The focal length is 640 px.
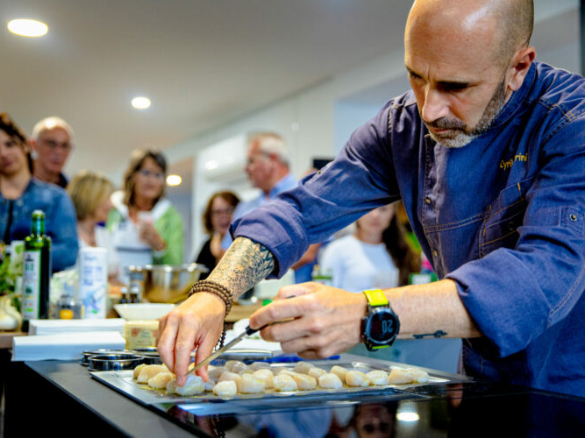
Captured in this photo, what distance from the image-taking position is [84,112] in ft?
20.7

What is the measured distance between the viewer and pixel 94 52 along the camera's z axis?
4.58 m

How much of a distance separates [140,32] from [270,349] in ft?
11.3

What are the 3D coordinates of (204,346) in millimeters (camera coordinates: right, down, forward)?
(-114, 166, 834)

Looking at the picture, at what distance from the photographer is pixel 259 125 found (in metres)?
6.22

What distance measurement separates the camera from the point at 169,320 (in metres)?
0.82

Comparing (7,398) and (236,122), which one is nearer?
(7,398)

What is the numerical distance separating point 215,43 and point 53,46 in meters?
1.14

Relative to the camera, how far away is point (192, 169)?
9073 millimetres

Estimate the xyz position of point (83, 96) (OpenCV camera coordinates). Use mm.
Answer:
(-1871, -1096, 5741)

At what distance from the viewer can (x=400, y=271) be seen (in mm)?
3239

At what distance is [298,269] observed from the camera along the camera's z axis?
3270mm

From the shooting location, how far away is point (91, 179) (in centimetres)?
363

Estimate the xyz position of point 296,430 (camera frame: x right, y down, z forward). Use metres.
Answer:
(0.00, 0.19, 0.59)

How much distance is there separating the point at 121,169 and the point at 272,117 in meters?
4.43

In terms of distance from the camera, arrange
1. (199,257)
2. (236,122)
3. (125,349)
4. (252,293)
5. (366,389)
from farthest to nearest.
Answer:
1. (236,122)
2. (199,257)
3. (252,293)
4. (125,349)
5. (366,389)

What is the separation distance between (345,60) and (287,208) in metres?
3.79

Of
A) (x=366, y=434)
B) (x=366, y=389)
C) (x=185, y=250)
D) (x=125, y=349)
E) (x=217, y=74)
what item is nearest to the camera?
(x=366, y=434)

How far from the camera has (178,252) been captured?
3274 mm

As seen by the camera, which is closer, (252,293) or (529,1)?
(529,1)

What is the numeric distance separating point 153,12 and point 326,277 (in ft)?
7.44

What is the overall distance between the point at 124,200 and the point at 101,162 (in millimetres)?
6092

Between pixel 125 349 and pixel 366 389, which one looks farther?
pixel 125 349
